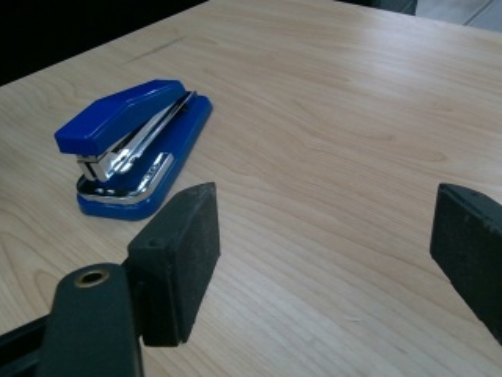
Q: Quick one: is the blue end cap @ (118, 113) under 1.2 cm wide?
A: Nope.
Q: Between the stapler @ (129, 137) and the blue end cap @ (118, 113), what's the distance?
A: 2.4 cm.
